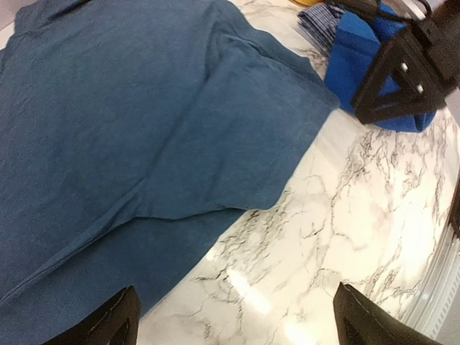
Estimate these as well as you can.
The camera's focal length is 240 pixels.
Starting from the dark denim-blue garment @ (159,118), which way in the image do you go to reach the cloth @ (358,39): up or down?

up

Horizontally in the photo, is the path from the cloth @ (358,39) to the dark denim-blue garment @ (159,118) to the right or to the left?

left

